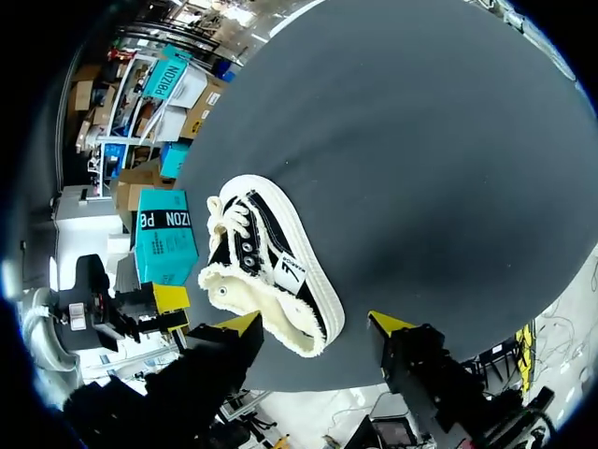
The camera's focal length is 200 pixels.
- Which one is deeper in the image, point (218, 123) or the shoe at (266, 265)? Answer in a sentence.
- Of the shoe at (266, 265) and point (218, 123), the one farther from the camera is point (218, 123).
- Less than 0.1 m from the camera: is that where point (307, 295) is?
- no
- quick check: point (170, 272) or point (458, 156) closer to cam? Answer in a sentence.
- Of point (170, 272) and point (458, 156), the lower depth value goes to point (458, 156).
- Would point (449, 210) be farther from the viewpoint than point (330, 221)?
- no
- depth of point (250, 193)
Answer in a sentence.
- From the look of it, point (250, 193) is 0.237 m from the camera.
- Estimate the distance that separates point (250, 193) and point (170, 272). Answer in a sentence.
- Taking depth into account, point (250, 193) and point (170, 272) are 0.385 m apart.
